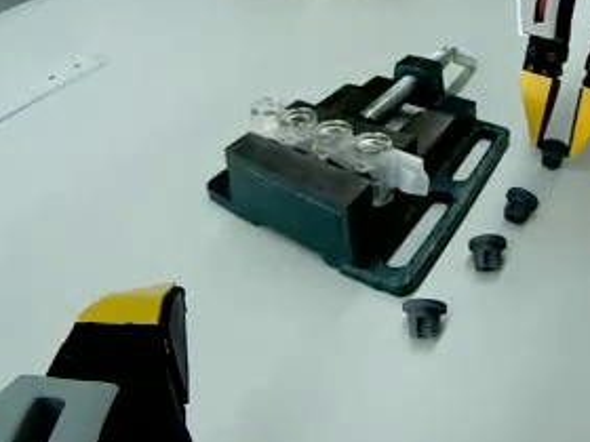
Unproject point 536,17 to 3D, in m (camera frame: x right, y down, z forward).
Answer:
(0.138, -0.115, 0.210)

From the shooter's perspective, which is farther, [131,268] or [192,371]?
[131,268]

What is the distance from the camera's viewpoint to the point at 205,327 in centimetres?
20.4

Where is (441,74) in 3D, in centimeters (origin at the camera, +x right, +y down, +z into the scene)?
(9.7, -9.8, 27.5)

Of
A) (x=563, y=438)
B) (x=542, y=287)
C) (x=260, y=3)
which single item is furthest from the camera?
(x=260, y=3)

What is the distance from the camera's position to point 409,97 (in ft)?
0.908

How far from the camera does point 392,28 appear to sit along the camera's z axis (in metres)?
0.447

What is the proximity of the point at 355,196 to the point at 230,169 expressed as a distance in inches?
2.95

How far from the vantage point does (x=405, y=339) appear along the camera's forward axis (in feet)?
0.605

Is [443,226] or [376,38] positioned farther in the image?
[376,38]

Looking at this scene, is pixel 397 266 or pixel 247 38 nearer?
pixel 397 266

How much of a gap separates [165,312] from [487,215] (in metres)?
0.184

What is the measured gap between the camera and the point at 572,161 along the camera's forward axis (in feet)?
0.813

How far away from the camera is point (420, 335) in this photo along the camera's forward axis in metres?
0.180

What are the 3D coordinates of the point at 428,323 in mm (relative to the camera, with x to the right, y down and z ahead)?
(52, 44, 176)

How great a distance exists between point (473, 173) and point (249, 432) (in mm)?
187

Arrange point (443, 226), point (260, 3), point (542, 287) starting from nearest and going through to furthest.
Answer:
point (542, 287), point (443, 226), point (260, 3)

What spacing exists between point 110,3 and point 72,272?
2.065 ft

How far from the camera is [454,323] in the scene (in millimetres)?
185

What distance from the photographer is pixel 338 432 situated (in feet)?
0.524

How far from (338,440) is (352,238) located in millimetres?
90

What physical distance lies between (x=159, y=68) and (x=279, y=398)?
1.191 feet

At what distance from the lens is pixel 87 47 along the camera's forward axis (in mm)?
514
